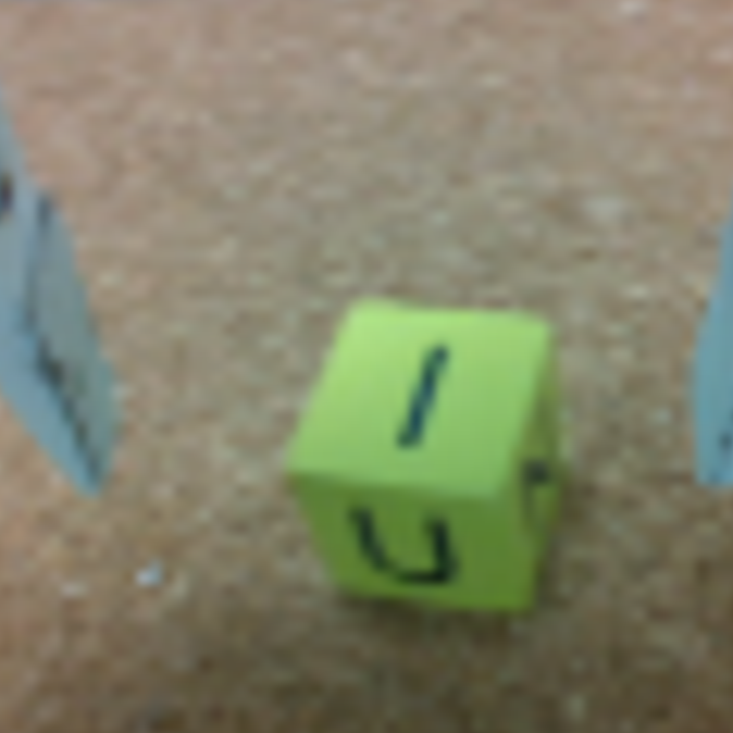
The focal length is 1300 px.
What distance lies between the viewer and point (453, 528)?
0.20 meters

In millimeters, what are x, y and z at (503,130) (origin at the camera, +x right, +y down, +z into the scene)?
(31, -54, 298)

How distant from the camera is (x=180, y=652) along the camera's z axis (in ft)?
0.74

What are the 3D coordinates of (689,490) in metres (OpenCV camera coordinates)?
(0.057, 0.022, 0.227)

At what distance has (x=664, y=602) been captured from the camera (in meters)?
0.21

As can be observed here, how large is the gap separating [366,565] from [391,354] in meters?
0.04

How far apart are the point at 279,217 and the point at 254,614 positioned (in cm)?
10.0

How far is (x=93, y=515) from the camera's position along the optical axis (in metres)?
0.25

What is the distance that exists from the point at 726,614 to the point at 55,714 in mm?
112

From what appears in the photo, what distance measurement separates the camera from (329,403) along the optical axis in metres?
0.20

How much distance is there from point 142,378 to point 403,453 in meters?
0.09

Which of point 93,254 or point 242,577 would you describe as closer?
point 242,577

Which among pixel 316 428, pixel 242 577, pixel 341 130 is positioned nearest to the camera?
pixel 316 428

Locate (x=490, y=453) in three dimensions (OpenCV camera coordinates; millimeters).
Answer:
(19, 13, 194)

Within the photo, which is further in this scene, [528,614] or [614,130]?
[614,130]

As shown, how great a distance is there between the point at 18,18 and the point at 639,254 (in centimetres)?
19.3

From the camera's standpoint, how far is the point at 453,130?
0.987ft

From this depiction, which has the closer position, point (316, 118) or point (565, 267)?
point (565, 267)

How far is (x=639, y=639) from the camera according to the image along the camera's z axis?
0.689ft

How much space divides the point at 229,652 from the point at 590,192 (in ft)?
0.41

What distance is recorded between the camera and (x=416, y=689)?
21.2 centimetres

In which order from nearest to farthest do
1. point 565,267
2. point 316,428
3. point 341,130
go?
point 316,428
point 565,267
point 341,130

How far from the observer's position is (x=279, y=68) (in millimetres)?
328
